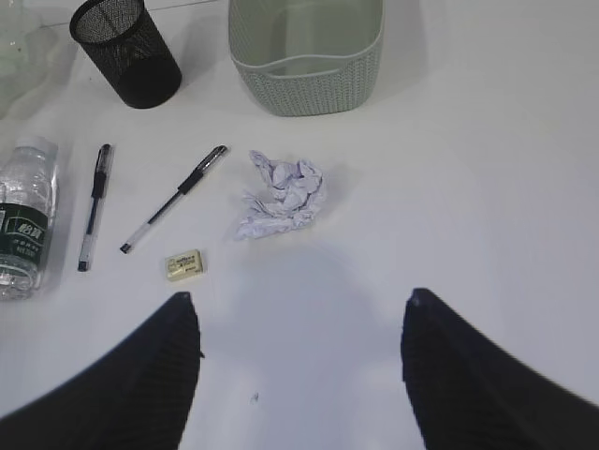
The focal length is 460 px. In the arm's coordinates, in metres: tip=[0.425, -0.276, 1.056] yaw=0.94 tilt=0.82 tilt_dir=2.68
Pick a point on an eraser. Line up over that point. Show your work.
Eraser: at (183, 264)
Where the gripper would land: (351, 361)
Error right in the picture ≈ -0.152 m
Error up in the picture ≈ 0.090 m
Picture right, in the arm's axes = (cos(yaw), sin(yaw)) = (cos(0.94), sin(0.94)) = (0.590, 0.808)
Picture up, in the arm's axes = (-sin(yaw), cos(yaw)) = (-0.808, 0.590)
Move = error right × picture right + error up × picture up = -0.152 × (0.590, 0.808) + 0.090 × (-0.808, 0.590) = (-0.162, -0.070) m
New position = tip + move = (0.425, -0.276) + (-0.162, -0.070) = (0.263, -0.346) m
Distance to move = √((-0.162)² + (-0.070)²) = 0.176 m
Lined up before moving (within 0.02 m)? 0.176 ≥ 0.02, so no
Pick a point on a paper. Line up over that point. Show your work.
Paper: at (286, 197)
Where the gripper would land: (351, 361)
Error right in the picture ≈ -0.051 m
Error up in the picture ≈ 0.146 m
Picture right, in the arm's axes = (cos(yaw), sin(yaw)) = (cos(0.94), sin(0.94)) = (0.590, 0.808)
Picture up, in the arm's axes = (-sin(yaw), cos(yaw)) = (-0.808, 0.590)
Move = error right × picture right + error up × picture up = -0.051 × (0.590, 0.808) + 0.146 × (-0.808, 0.590) = (-0.148, 0.045) m
New position = tip + move = (0.425, -0.276) + (-0.148, 0.045) = (0.277, -0.231) m
Distance to move = √((-0.148)² + 0.045²) = 0.155 m
Lined up before moving (within 0.02 m)? 0.155 ≥ 0.02, so no
